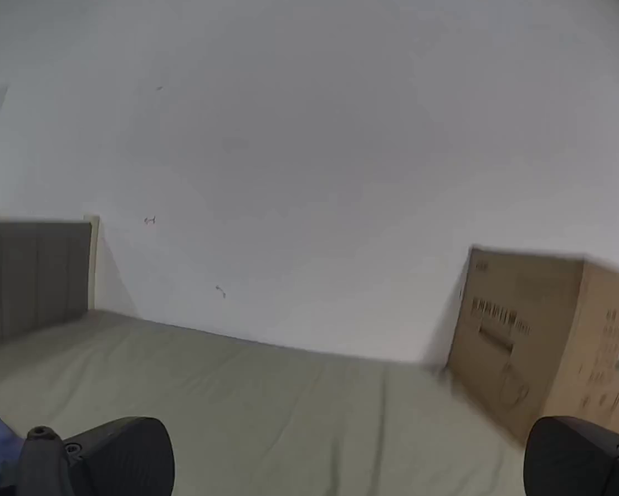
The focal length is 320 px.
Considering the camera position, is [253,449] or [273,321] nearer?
[253,449]

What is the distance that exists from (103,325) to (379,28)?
1.535 meters

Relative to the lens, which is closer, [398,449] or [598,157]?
[398,449]

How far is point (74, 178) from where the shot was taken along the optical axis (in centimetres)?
114.2

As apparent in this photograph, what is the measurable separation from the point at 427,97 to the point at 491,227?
0.566 meters

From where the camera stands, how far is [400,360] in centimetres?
112.5

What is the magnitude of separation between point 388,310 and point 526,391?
0.588m

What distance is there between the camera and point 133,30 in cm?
110.6

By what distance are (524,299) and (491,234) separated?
0.432 meters

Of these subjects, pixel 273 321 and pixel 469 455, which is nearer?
pixel 469 455

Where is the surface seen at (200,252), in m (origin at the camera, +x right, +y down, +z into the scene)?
(-0.406, 0.013, 1.138)

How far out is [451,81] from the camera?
41.78 inches

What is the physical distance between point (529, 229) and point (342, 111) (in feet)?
2.877

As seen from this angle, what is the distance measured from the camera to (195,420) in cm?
56.9

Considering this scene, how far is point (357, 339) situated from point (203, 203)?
2.518 ft

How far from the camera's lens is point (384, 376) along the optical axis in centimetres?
96.3

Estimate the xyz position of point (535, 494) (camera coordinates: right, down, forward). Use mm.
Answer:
(62, 69, 54)

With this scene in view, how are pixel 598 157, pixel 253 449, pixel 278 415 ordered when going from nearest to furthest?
1. pixel 253 449
2. pixel 278 415
3. pixel 598 157

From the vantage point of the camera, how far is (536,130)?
1039 millimetres

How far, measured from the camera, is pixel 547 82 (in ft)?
3.323

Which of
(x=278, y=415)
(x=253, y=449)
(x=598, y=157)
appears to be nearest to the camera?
(x=253, y=449)

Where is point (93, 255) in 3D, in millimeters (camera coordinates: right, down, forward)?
(-903, 13, 1132)

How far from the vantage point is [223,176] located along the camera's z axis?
3.695 ft
